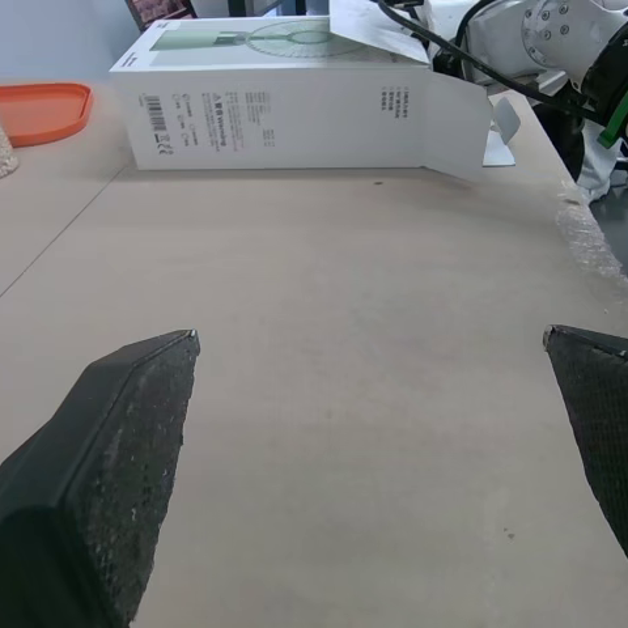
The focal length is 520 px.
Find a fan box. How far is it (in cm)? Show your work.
Location: (340, 90)
Edge pixels: (114, 81), (483, 90)
Apparent size = √((483 − 114)² + (90 − 81)²) = 369 px
Physical size ≈ 27.4 cm
Distance = focal length × physical size / apparent size = 520 × 27.4 / 369 = 38.6 cm
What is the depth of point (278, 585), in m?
0.181
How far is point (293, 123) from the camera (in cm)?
38.7
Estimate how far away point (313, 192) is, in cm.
42.0
